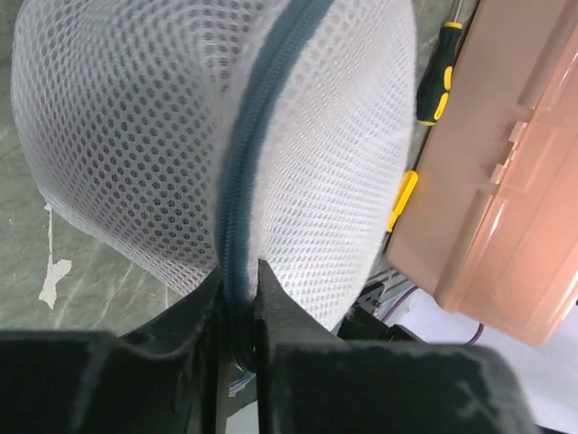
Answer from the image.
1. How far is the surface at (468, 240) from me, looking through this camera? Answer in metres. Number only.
0.466
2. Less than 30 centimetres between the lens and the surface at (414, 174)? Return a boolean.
false
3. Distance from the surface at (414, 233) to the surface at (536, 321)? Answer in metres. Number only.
0.164
